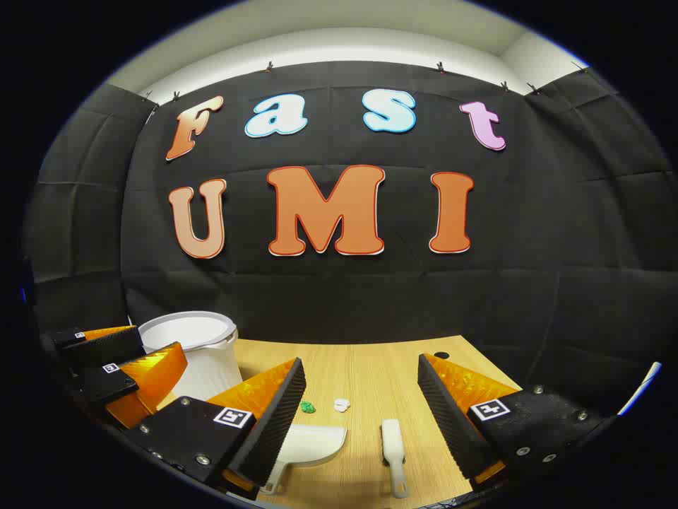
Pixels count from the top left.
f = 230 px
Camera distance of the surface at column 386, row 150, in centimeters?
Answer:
The depth is 65.7 cm.
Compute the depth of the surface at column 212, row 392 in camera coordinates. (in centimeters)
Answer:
The depth is 31.5 cm.
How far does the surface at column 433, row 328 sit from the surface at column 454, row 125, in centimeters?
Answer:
Somewhere around 88.1 cm.
